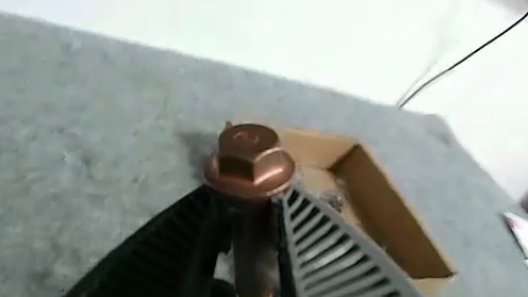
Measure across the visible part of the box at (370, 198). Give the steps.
True size ≈ 17.0 cm
Opposite edges: (292, 129), (454, 273)
Size in the image = √((454 - 292)² + (273 - 129)²) = 217 px
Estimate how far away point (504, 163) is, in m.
0.959
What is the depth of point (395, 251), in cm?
40.5
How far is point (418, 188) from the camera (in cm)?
54.2
